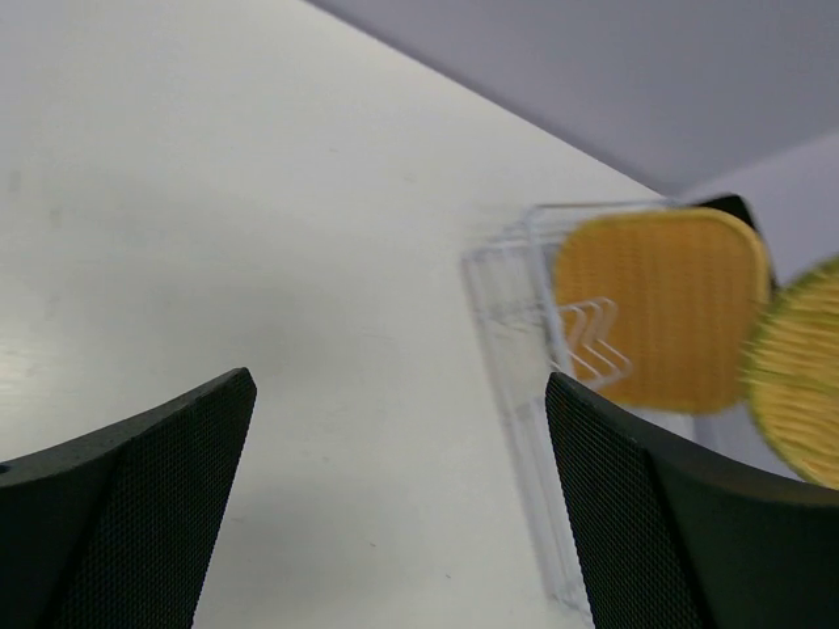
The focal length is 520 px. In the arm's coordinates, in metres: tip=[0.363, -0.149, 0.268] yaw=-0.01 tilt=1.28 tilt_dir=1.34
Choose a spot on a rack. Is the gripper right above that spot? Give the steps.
Rack: pixel (525, 395)
Spot straight below the gripper: (181, 438)
Offset right in the image ≈ 0.337 m
Offset up in the image ≈ 0.069 m
Image right, in the arm's axes = (cos(yaw), sin(yaw)) = (cos(-0.01), sin(-0.01)) = (1.000, -0.010)
Image up, in the arm's axes = (-sin(yaw), cos(yaw)) = (0.010, 1.000)
Move = offset right * image right + offset up * image up = 0.337 * (1.000, -0.010) + 0.069 * (0.010, 1.000) = (0.338, 0.066) m
Goal = tip + move = (0.363, -0.149) + (0.338, 0.066) = (0.701, -0.083) m
Length of the move = sqrt(0.338^2 + 0.066^2) = 0.344 m
Lined up (within 0.02 m)? 0.344 >= 0.02, so no
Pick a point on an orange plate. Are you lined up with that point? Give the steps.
Orange plate: pixel (662, 308)
Spot straight below the gripper: (181, 438)
Offset right in the image ≈ 0.393 m
Offset up in the image ≈ 0.143 m
Image right, in the arm's axes = (cos(yaw), sin(yaw)) = (cos(-0.01), sin(-0.01)) = (1.000, -0.010)
Image up, in the arm's axes = (-sin(yaw), cos(yaw)) = (0.010, 1.000)
Move = offset right * image right + offset up * image up = 0.393 * (1.000, -0.010) + 0.143 * (0.010, 1.000) = (0.394, 0.139) m
Goal = tip + move = (0.363, -0.149) + (0.394, 0.139) = (0.757, -0.010) m
Length of the move = sqrt(0.394^2 + 0.139^2) = 0.418 m
Lined up (within 0.02 m)? 0.418 >= 0.02, so no
